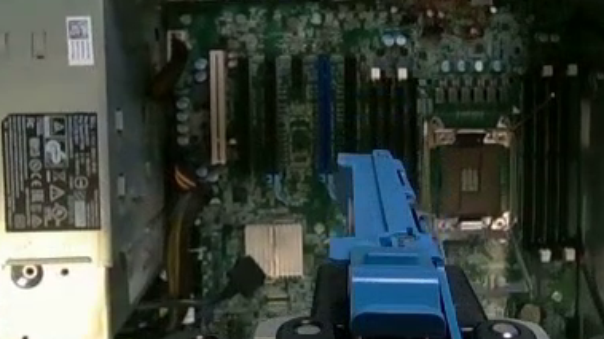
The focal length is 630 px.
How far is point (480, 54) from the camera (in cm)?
50.3
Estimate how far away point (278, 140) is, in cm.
49.2
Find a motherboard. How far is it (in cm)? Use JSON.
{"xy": [454, 85], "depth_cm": 50.2}
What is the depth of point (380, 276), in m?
0.121
